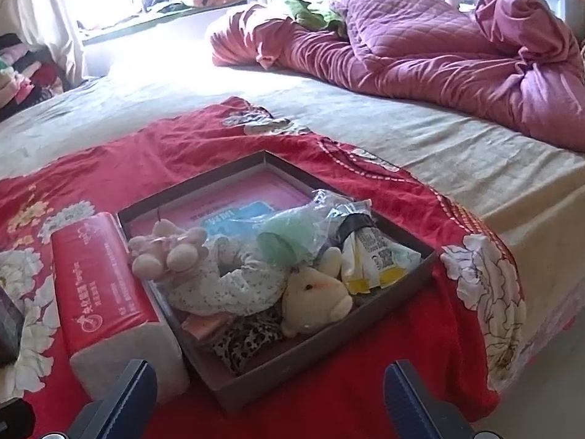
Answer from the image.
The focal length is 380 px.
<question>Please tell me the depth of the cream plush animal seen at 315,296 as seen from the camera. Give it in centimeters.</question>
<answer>27.6 cm.</answer>
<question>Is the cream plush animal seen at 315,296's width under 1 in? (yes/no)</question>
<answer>No.</answer>
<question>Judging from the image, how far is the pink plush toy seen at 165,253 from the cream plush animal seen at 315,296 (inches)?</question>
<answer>4.5 in.</answer>
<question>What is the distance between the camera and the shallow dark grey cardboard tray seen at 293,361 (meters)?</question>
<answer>0.268 m.</answer>
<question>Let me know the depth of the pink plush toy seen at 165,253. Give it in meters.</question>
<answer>0.274 m.</answer>
